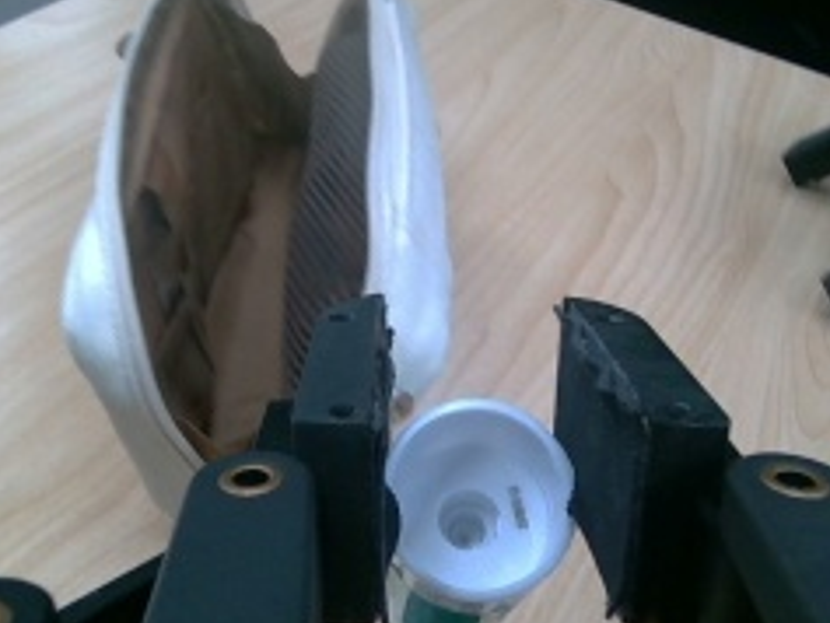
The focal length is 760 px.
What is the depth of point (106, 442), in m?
0.266
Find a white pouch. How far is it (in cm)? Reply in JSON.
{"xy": [267, 215], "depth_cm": 34.2}
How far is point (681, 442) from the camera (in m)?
0.075
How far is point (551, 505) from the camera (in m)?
0.098
